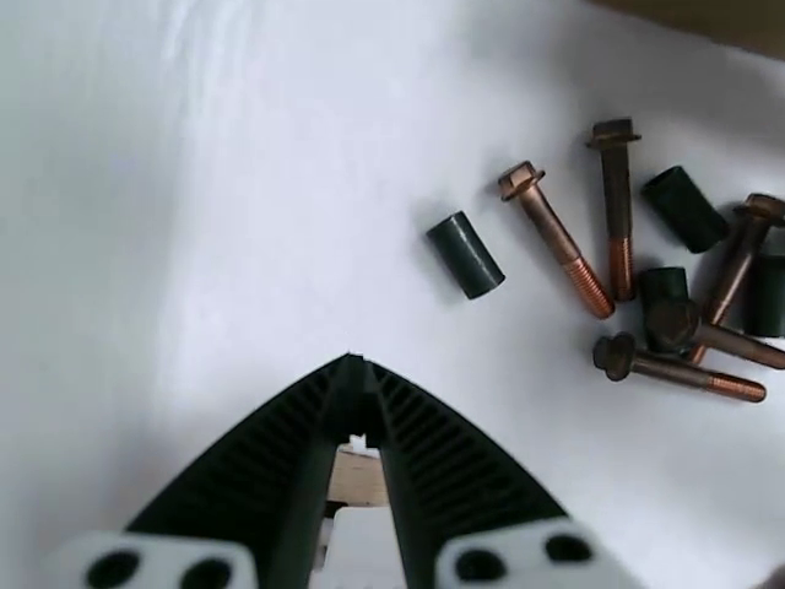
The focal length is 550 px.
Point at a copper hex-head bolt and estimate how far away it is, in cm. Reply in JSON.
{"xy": [519, 183], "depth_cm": 21.4}
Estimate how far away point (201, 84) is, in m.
0.229
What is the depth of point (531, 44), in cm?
23.0
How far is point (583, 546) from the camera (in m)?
0.078
